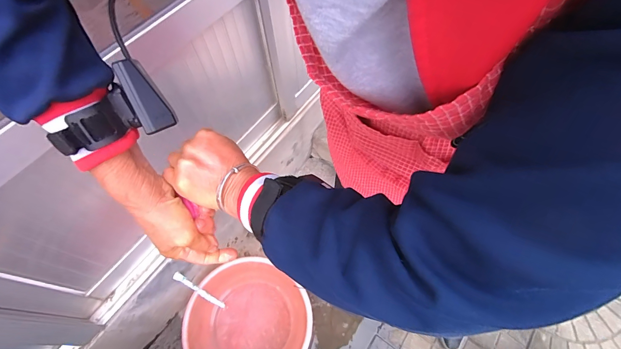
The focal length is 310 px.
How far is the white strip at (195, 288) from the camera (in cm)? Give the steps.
Opposite edges: (174, 274), (225, 307)
True span ≈ 17.3 cm
Span in pixels = √((225 − 174)² + (307 − 274)²) = 61 px
Distance = focal length × true span ÷ span in pixels = 310 × 17.3 ÷ 61 = 87.9 cm
